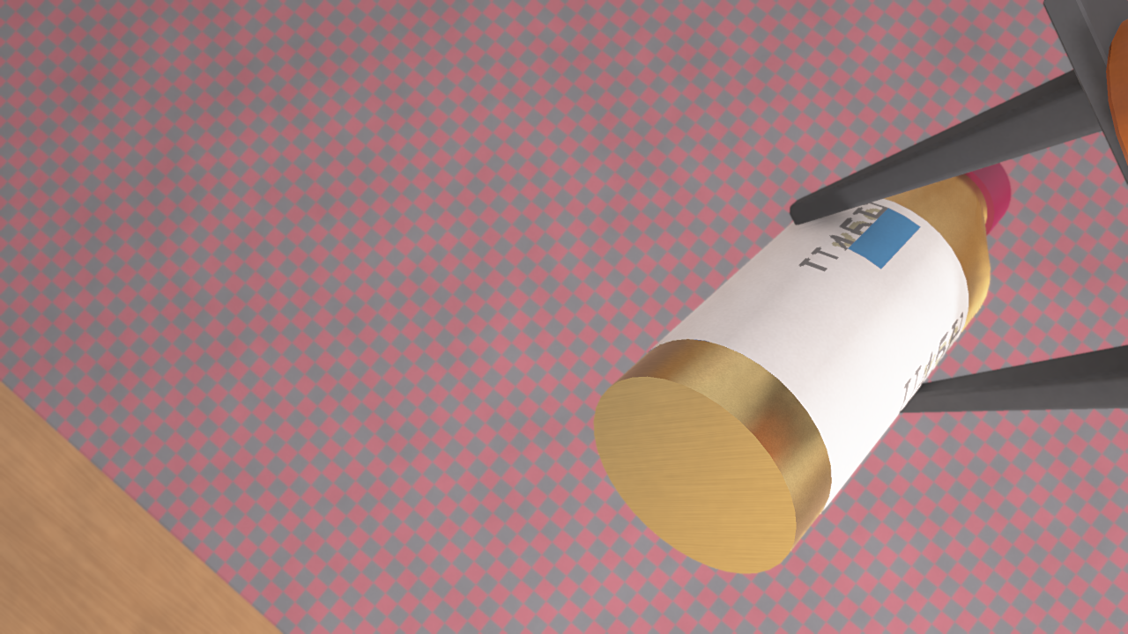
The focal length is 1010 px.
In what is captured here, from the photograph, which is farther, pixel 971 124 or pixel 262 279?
pixel 262 279

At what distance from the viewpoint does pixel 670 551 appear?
0.562 meters

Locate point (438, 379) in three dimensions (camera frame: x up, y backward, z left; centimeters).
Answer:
(-3.6, -58.0, 7.2)

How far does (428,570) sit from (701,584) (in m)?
0.151

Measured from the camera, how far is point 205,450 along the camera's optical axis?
1.892 feet

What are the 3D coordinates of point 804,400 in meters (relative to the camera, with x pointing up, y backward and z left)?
(-0.017, -0.206, -0.049)

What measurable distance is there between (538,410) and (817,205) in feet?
1.143

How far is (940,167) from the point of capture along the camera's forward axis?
0.216 meters

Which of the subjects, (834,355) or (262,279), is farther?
(262,279)

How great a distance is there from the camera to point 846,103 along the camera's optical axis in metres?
0.599

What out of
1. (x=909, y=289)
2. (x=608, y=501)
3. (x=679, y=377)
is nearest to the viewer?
(x=679, y=377)

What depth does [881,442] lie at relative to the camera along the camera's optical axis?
568 millimetres

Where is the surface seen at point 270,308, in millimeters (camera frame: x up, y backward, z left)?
(5, -588, 170)

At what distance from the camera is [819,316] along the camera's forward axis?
0.219 metres

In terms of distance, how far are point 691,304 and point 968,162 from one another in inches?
14.67

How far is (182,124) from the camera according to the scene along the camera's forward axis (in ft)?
1.990

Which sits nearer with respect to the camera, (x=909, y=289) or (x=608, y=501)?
(x=909, y=289)

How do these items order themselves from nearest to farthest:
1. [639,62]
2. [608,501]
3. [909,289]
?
[909,289] < [608,501] < [639,62]

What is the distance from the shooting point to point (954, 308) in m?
0.246

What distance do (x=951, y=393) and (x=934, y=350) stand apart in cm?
1.4

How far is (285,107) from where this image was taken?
1.990 ft

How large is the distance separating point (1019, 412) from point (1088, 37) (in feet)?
1.422

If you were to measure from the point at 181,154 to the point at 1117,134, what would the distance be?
0.540 meters
